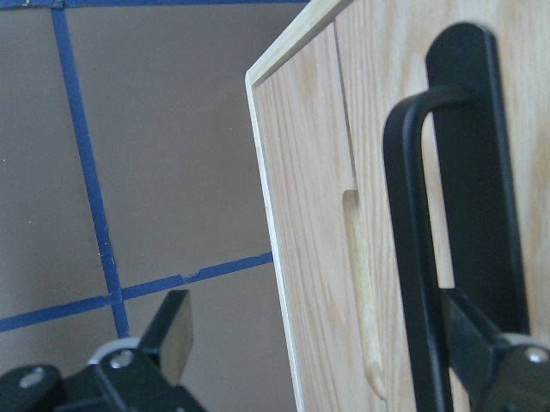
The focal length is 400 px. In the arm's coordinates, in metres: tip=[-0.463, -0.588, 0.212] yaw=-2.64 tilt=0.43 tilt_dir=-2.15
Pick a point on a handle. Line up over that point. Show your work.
Handle: at (412, 258)
Spot straight below the gripper: (215, 248)
Offset right in the picture ≈ 0.021 m
Offset up in the picture ≈ 0.020 m (measured parallel to the ground, though from here the point appears below the landing spot)
Picture right, in the arm's axes = (cos(yaw), sin(yaw)) = (cos(-2.64), sin(-2.64)) = (-0.877, -0.481)
Picture up, in the arm's axes = (-sin(yaw), cos(yaw)) = (0.481, -0.877)
Move = offset right × picture right + offset up × picture up = 0.021 × (-0.877, -0.481) + 0.020 × (0.481, -0.877) = (-0.009, -0.028) m
Target = tip + move = (-0.463, -0.588) + (-0.009, -0.028) = (-0.472, -0.616) m
Distance to move = √((-0.009)² + (-0.028)²) = 0.029 m
Lined up already (within 0.02 m)? 0.029 ≥ 0.02, so no
